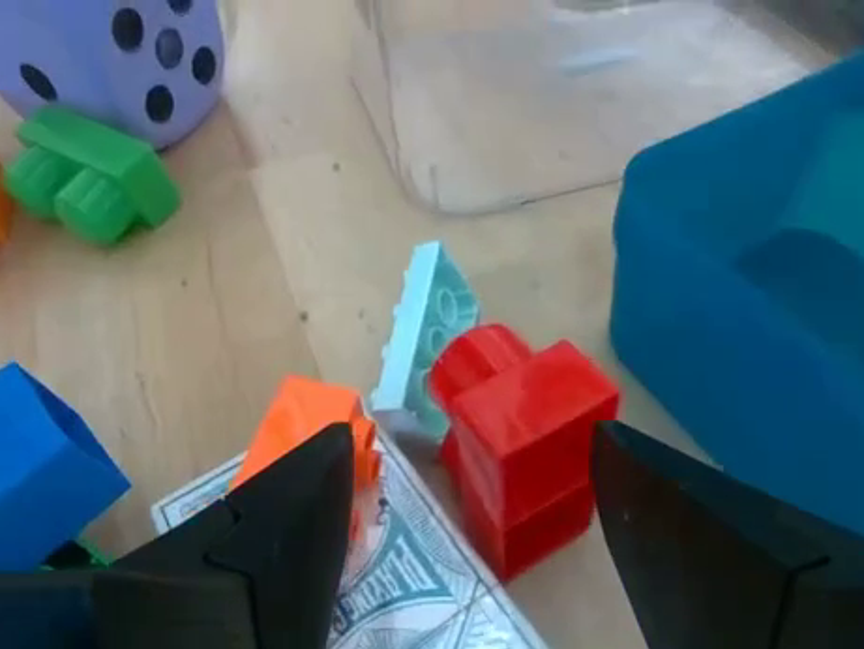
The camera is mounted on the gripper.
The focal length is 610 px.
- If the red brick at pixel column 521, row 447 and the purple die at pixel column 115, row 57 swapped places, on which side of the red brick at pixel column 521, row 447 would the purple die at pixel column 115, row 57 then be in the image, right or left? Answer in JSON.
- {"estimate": "right"}
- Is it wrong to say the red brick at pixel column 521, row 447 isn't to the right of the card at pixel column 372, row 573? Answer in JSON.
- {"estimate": "yes"}
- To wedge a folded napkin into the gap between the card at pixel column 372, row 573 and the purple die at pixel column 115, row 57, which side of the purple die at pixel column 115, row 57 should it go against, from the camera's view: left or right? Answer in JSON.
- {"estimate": "right"}
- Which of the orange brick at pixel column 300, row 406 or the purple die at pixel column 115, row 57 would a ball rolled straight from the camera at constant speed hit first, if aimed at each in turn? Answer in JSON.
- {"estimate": "the orange brick"}
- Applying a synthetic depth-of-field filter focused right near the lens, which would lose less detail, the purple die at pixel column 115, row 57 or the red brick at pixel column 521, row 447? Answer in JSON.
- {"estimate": "the red brick"}
